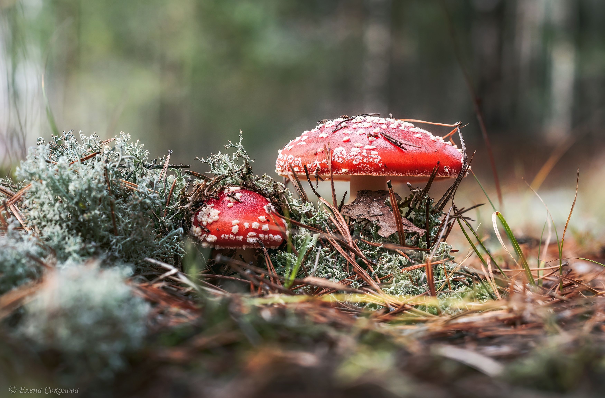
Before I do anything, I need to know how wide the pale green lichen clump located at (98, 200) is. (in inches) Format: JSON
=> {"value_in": 3.4}
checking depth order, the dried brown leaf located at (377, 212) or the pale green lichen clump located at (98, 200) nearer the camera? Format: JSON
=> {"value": "pale green lichen clump"}
